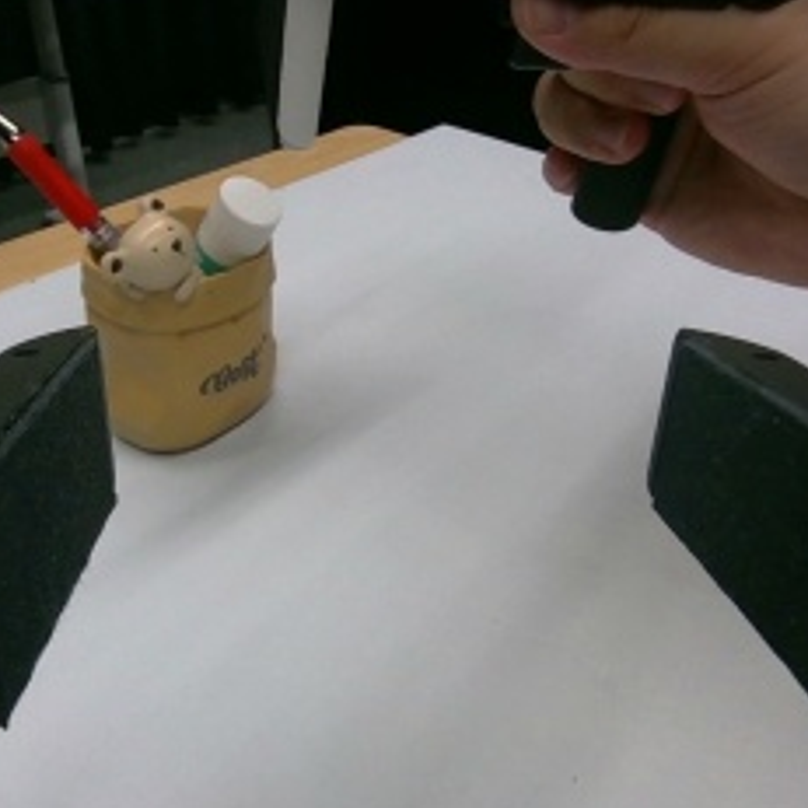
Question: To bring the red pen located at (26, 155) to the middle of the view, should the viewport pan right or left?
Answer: left

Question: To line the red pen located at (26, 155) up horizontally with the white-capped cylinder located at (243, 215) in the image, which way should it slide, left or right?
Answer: right

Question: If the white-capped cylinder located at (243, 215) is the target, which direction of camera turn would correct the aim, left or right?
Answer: left

